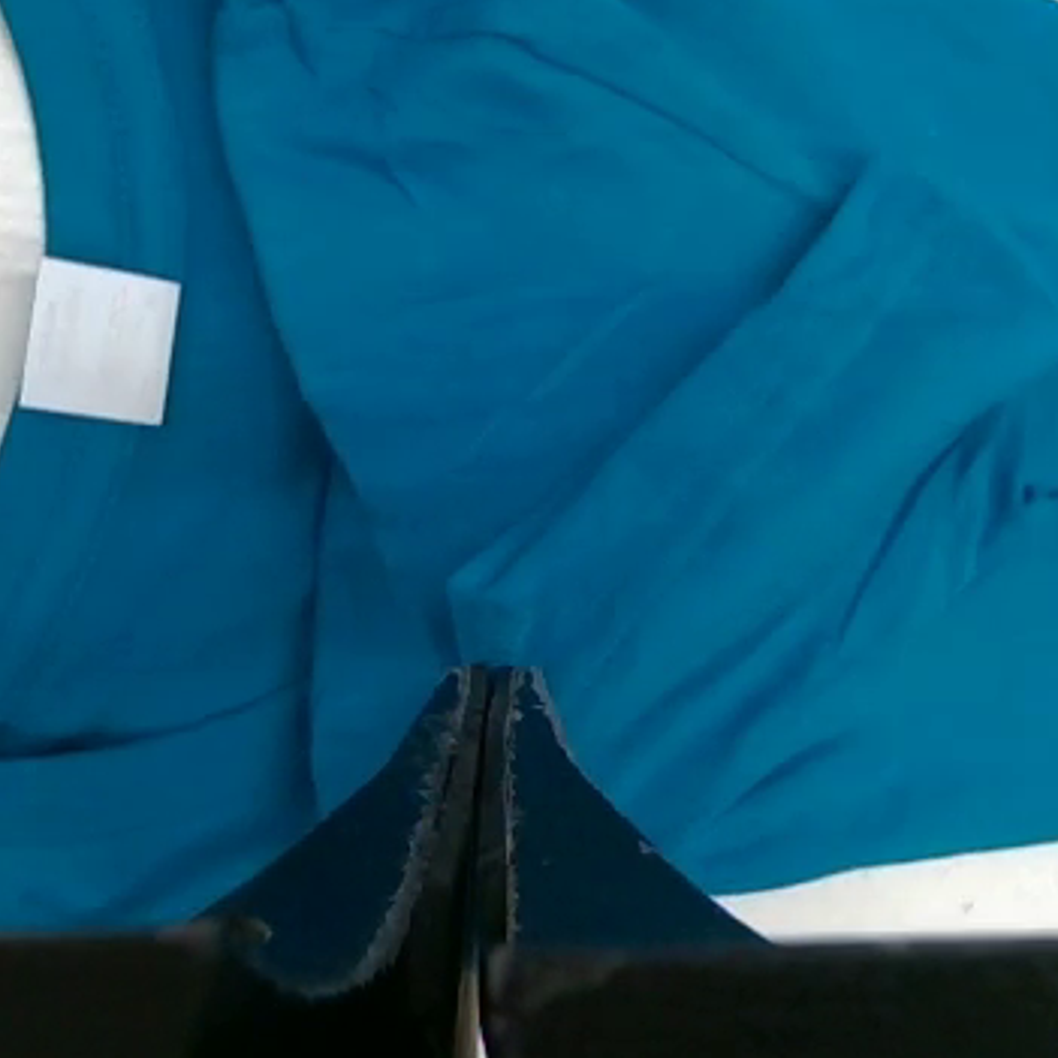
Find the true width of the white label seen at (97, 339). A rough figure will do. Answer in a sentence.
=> In reality, the white label seen at (97, 339) is 0.02 metres wide.
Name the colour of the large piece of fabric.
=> Teal blue
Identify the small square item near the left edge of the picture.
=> It is a fabric tag attached to the cloth.
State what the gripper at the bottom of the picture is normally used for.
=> It is used for grasping and holding objects.
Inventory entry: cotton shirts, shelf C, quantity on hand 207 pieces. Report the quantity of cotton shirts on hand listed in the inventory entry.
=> 207 pieces
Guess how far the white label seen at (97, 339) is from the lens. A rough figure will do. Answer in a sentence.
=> The camera is separated from the white label seen at (97, 339) by 0.20 metres.
